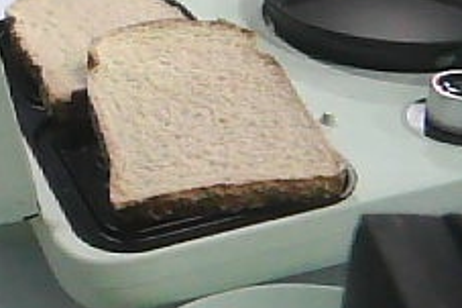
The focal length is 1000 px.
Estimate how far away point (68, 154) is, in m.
0.500
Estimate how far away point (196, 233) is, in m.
0.432
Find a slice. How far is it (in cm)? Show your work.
Location: (204, 125)
Edge pixels: (97, 126), (304, 106)
Size in pixels = √((304 − 97)² + (126 − 106)²) = 208 px
Physical size ≈ 10.3 cm
Depth = focal length × physical size ÷ size in pixels = 1000 × 10.3 ÷ 208 = 49.5 cm
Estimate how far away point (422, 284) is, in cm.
9.4
